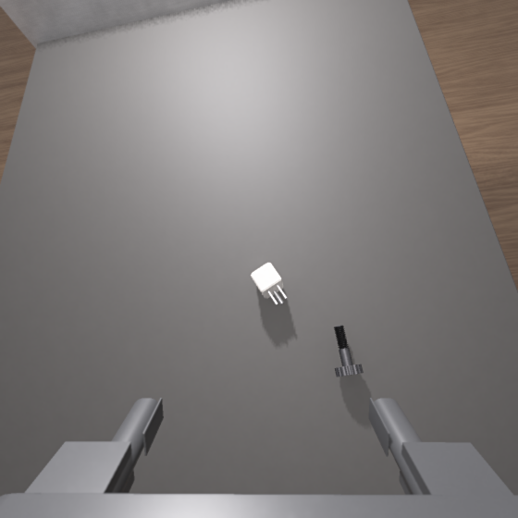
Of the point at <390, 167> and the bolt, the one closer to the gripper's fingertips is the bolt.
Seen from the wrist camera, the plug is offset from the fingertips by 0.005 m right.
Measured along the approach axis, the fingertips are short of the plug by 0.245 m.
With the gripper as reference, the point at <443, 276> sits to the right.
For the fingertips to be even with the point at <393, 363>, the arm must advance 0.214 m.
